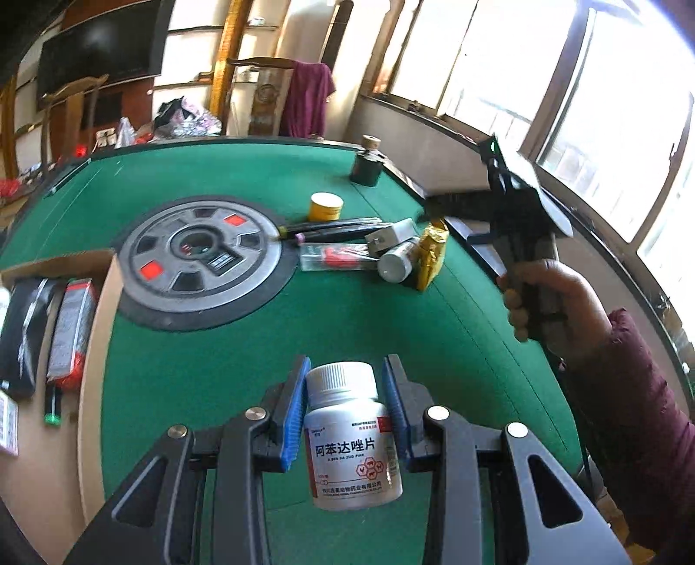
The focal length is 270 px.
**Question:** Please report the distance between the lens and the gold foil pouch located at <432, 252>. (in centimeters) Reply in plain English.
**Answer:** The distance between the lens and the gold foil pouch located at <432, 252> is 27.6cm.

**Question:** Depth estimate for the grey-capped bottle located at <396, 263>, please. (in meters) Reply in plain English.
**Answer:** The z-distance from the camera to the grey-capped bottle located at <396, 263> is 0.276m.

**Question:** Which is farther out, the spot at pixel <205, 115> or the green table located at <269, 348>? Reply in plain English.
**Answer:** Looking at the spot at pixel <205, 115> and the green table located at <269, 348>, the one further back is the spot at pixel <205, 115>.

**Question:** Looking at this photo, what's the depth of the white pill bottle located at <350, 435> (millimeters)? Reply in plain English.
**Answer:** The white pill bottle located at <350, 435> has a depth from the camera of 77mm.

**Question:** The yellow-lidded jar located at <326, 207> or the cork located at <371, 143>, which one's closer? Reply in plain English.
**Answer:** The nearer to the camera, of the cork located at <371, 143> and the yellow-lidded jar located at <326, 207>, is the yellow-lidded jar.

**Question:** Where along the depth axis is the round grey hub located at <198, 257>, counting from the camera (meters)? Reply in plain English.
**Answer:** The range from the camera to the round grey hub located at <198, 257> is 0.243m.

